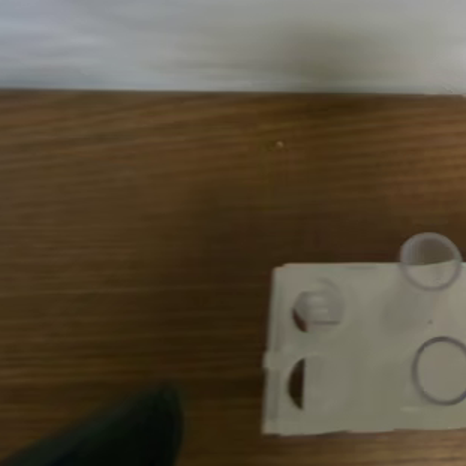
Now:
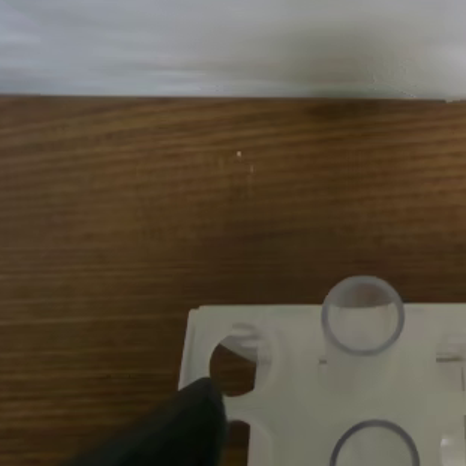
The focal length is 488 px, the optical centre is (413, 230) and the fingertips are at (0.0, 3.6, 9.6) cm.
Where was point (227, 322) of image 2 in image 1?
[308, 277]
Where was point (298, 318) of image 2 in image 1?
[364, 273]
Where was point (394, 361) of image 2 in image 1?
[449, 300]
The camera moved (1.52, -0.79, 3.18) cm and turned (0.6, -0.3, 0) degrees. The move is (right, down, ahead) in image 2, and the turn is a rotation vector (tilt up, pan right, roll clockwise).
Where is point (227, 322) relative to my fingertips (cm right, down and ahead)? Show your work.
In image 1: (308, 277)
Lens distortion: small
With the camera's turn undone = (308, 277) rotated by (-0.6, 0.3, 0) degrees = (311, 282)
Parallax in x = 311 - 227 = 84 px
Pixels from centre = 311 - 413 = -102 px
Depth = (focal length * move right - pixels from centre * move ahead) / parallax = (488 * 1.52 - (-102) * 3.18) / 84 = (741.76 - (-324.36)) / 84 = 1066.12 / 84 = 12.7 cm
Right of the camera = (x - centre x) * depth / focal length = (227 - 413) * 12.7 / 488 = -4.8 cm
Down from the camera = (y - centre y) * depth / focal length = (322 - 230) * 12.7 / 488 = 2.4 cm
From the fingertips = (right, down, depth) - fingertips = (-4.8, 2.4, 12.7) - (0.0, 3.6, 9.6) = (-4.8, -1.2, 3.1) cm
Between the fingers? no
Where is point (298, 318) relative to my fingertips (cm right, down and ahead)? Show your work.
In image 1: (364, 273)
Lens distortion: small
With the camera's turn undone = (364, 273) rotated by (-0.6, 0.3, 0) degrees = (367, 278)
Parallax in x = 367 - 298 = 69 px
Pixels from centre = 367 - 413 = -46 px
Depth = (focal length * move right - pixels from centre * move ahead) / parallax = (488 * 1.52 - (-46) * 3.18) / 69 = (741.76 - (-146.28)) / 69 = 888.04 / 69 = 12.9 cm
Right of the camera = (x - centre x) * depth / focal length = (298 - 413) * 12.9 / 488 = -3.0 cm
Down from the camera = (y - centre y) * depth / focal length = (318 - 230) * 12.9 / 488 = 2.3 cm
From the fingertips = (right, down, depth) - fingertips = (-3.0, 2.3, 12.9) - (0.0, 3.6, 9.6) = (-3.0, -1.3, 3.3) cm
Between the fingers? no
